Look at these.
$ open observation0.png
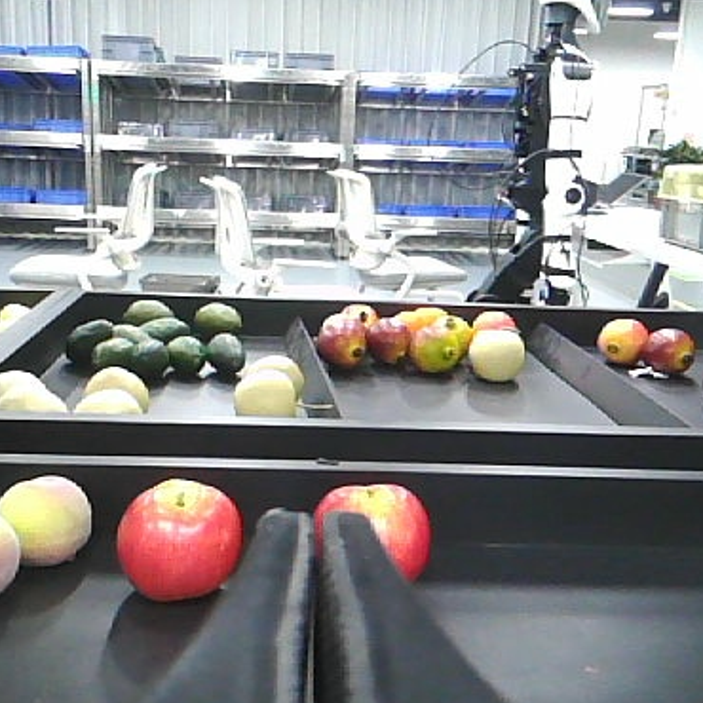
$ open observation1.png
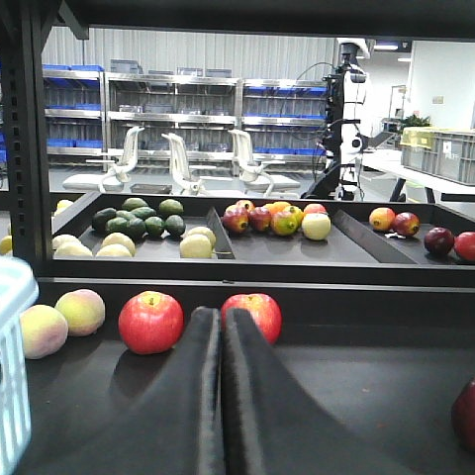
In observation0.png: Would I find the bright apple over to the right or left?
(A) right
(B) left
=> (B)
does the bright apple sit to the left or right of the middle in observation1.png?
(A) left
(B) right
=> (A)
